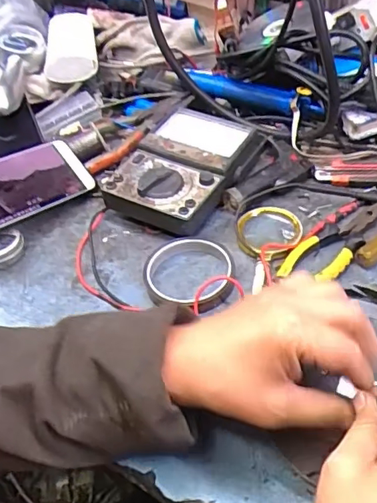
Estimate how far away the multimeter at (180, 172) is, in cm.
61.1
